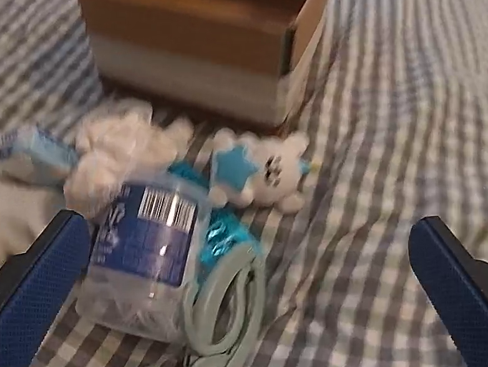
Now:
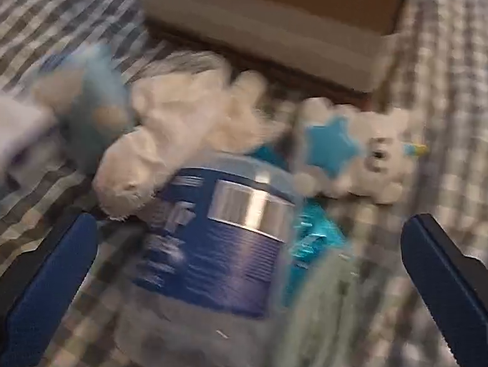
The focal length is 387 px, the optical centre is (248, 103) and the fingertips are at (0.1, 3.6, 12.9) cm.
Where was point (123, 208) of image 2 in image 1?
[87, 212]
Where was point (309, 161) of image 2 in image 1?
[218, 179]
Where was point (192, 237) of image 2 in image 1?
[126, 229]
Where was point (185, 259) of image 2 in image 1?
[121, 243]
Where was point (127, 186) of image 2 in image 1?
[83, 197]
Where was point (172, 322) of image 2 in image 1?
[114, 286]
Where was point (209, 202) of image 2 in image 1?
[138, 206]
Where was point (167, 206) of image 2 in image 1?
[111, 210]
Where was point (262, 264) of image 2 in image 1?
[175, 248]
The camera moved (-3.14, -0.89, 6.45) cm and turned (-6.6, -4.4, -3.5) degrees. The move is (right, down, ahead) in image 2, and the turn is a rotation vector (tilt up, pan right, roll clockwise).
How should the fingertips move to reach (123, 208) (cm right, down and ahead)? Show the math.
Match in image 1: (87, 212)
Lens distortion: too large to triangulate
Estimated depth ~ 14.8 cm
Right of the camera ~ -5.1 cm
Down from the camera ~ 4.3 cm
From the fingertips = (right, down, depth) - fingertips = (-5.1, 4.3, 14.8) - (0.1, 3.6, 12.9) = (-5.2, 0.7, 1.9) cm
Would the fingertips close on that exact spot? no
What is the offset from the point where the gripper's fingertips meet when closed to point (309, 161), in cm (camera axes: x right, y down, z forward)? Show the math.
Match in image 1: (218, 179)
Lens distortion: small
With the camera's turn undone = (218, 179) rotated by (6.6, 4.4, 3.5) degrees = (245, 132)
Disparity in x = 245 - 309 = -64 px
Pixels from centre = 245 - 248 = -3 px
Depth = (focal length * move right - pixels from centre * move ahead) / disparity = (387 * (-3.14) - (-3) * 6.45) / (-64) = (-1215.18 - (-19.35)) / (-64) = -1195.83 / (-64) = 18.7 cm
Right of the camera = (x - centre x) * depth / focal length = (309 - 248) * 18.7 / 387 = 2.9 cm
Down from the camera = (y - centre y) * depth / focal length = (161 - 103) * 18.7 / 387 = 2.8 cm
From the fingertips = (right, down, depth) - fingertips = (2.9, 2.8, 18.7) - (0.1, 3.6, 12.9) = (2.8, -0.8, 5.8) cm
Would the fingertips close on that exact spot? no
